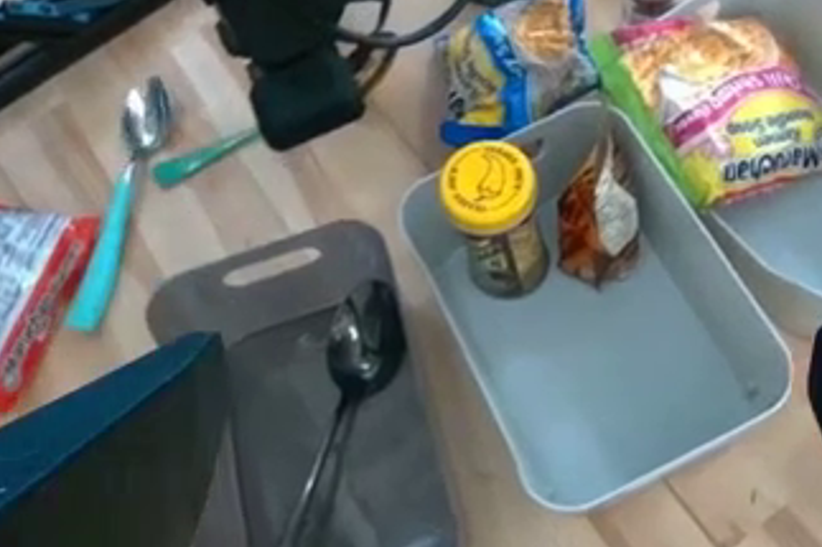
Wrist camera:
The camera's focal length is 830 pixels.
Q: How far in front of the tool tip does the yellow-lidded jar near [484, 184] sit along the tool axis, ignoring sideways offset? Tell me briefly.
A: About 30.3 centimetres along the axis.
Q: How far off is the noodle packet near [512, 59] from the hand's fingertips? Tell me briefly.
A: Close to 41.5 centimetres.
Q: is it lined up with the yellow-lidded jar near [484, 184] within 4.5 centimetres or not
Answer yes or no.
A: No
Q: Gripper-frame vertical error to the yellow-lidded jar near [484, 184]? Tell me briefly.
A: It's 6.8 centimetres down in the gripper's frame.
